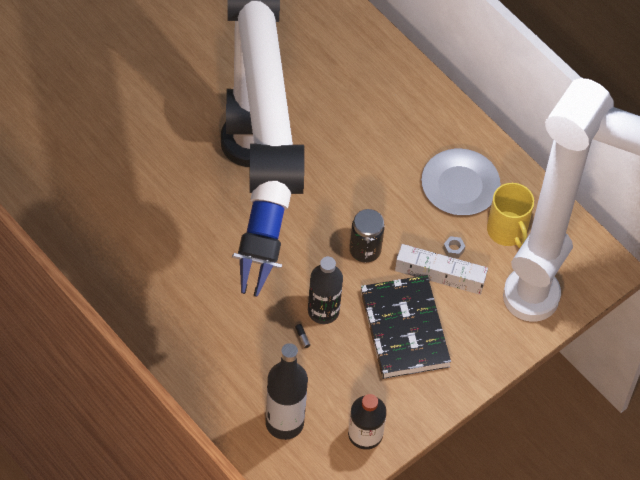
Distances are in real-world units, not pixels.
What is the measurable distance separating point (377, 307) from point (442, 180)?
34.9 centimetres

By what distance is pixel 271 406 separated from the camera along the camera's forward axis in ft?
13.416

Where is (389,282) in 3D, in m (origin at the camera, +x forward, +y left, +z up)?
(4.348, -0.141, -0.086)

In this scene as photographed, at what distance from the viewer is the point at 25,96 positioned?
179.90 inches

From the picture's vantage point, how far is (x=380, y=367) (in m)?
4.265

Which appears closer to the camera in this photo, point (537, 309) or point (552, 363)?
point (537, 309)

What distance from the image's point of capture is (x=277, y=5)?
13.774ft

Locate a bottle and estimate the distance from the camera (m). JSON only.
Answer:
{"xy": [367, 422], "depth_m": 4.093}

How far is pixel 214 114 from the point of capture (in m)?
4.567

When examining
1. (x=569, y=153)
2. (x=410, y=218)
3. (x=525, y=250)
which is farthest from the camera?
(x=410, y=218)

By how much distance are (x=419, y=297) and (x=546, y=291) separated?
0.255 metres

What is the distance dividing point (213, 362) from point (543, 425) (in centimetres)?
106.6

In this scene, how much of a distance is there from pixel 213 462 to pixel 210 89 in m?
1.212

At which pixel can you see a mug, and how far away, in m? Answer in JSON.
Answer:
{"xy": [510, 214], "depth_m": 4.467}

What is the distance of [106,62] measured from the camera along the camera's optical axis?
462.4cm

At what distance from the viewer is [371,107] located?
459.4 centimetres

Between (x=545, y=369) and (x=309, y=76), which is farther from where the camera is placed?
(x=545, y=369)

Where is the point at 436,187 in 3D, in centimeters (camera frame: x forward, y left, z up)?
(449.0, -24.3, 11.0)

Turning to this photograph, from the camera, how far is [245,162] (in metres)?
4.484
